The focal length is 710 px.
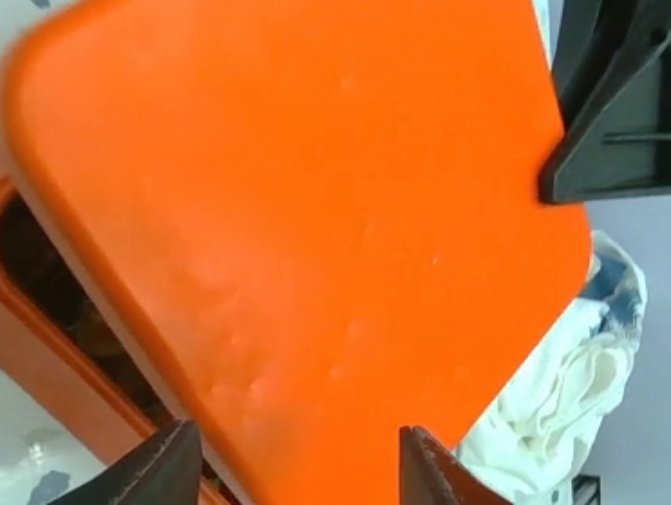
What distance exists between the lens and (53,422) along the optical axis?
0.270m

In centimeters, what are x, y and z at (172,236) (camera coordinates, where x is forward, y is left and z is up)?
(16.3, 3.7, 0.3)

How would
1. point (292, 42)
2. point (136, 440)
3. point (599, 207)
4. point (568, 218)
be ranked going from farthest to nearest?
point (599, 207)
point (568, 218)
point (136, 440)
point (292, 42)

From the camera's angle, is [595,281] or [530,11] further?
[595,281]

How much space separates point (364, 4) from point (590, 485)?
0.697 m

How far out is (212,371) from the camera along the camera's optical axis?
0.565 ft

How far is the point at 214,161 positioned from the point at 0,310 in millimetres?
89

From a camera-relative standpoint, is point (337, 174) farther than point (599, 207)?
No

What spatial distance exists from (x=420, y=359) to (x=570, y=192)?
95 millimetres

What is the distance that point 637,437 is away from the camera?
0.726 meters

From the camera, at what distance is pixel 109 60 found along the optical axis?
15.2cm

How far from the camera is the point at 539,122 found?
262mm

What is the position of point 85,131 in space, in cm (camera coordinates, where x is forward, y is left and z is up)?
(14.9, 5.2, 2.5)

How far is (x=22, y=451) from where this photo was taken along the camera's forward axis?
10.21 inches

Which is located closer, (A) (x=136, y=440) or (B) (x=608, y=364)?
(A) (x=136, y=440)

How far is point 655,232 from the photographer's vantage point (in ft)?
2.276

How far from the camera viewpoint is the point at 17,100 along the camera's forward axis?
0.463 feet

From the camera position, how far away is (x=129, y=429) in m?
0.229

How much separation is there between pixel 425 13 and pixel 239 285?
103mm

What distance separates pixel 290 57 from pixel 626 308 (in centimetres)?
54.8

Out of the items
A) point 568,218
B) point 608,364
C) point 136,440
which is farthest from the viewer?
point 608,364

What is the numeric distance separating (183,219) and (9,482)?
155 mm

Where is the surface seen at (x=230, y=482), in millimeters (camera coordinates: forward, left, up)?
(185, 28, -62)
